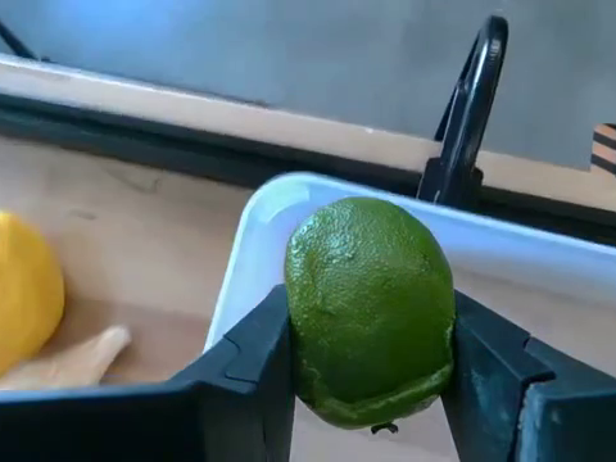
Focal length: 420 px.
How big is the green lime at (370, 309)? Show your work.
Physical size ≈ 4.9 cm
Opposite edges: (361, 198), (381, 425)
Size in pixels = √((381 − 361)² + (425 − 198)²) = 228 px
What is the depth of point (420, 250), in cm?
8.6
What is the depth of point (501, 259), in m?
0.179
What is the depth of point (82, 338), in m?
0.197
